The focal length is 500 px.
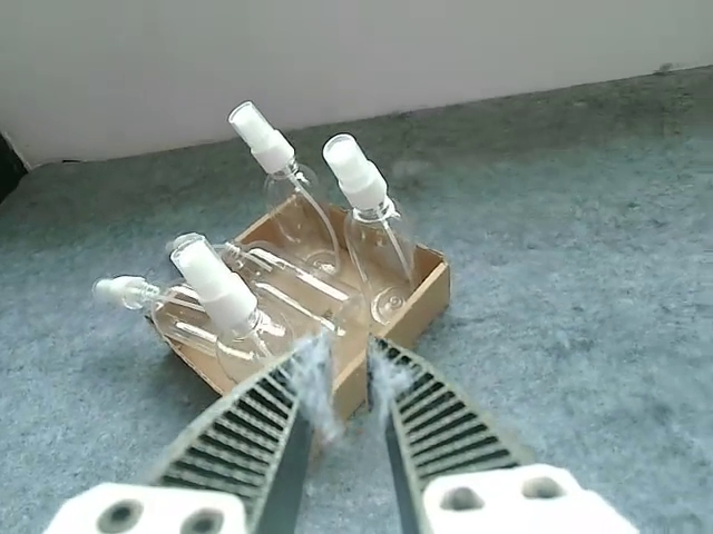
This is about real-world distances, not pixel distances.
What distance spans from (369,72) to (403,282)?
262mm

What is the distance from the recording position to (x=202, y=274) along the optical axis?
21.9 cm

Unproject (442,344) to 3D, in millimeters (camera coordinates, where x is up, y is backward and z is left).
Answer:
(-52, -330, -57)

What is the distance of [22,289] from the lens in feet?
1.54

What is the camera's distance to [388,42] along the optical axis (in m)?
0.49

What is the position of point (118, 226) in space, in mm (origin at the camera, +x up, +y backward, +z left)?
(38, -497, 233)

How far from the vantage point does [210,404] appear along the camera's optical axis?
1.122 feet

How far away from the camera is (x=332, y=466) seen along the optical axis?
29.5 cm

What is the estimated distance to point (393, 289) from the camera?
36.5 cm

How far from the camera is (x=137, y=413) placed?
0.35 metres

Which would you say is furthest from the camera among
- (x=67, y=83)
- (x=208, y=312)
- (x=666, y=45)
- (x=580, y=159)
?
(x=67, y=83)

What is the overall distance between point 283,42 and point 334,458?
39.7 cm

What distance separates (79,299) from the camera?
0.44 metres

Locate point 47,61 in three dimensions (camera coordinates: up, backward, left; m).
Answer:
(0.216, -0.534, 0.327)

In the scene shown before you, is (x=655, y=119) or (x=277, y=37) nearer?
(x=655, y=119)

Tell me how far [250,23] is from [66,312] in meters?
0.32

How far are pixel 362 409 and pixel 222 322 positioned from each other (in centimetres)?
12.3

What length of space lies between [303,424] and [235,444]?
0.060ft

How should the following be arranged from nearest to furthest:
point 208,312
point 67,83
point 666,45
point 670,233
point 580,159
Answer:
point 208,312
point 670,233
point 580,159
point 666,45
point 67,83

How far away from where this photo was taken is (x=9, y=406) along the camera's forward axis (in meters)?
0.38

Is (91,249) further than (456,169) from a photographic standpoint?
Yes

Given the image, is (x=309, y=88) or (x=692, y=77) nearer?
(x=692, y=77)
